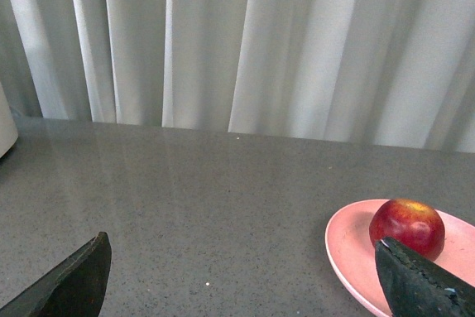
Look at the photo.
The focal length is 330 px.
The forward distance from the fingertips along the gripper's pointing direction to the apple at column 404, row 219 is 231 mm.
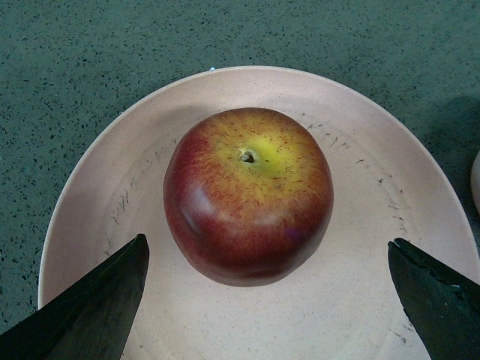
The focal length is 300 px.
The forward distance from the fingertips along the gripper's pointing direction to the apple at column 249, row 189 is 18 mm.
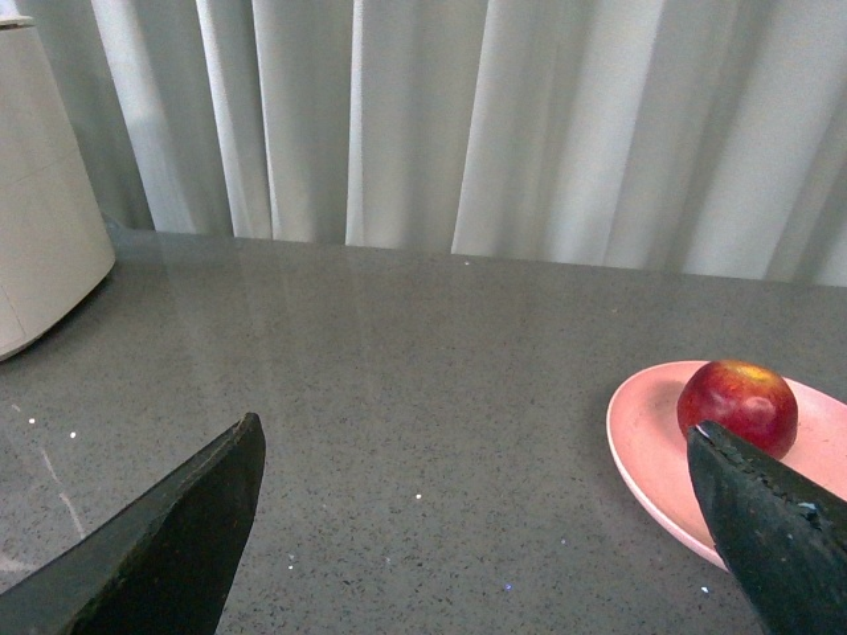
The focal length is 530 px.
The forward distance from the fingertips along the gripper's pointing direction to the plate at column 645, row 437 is 251 mm.
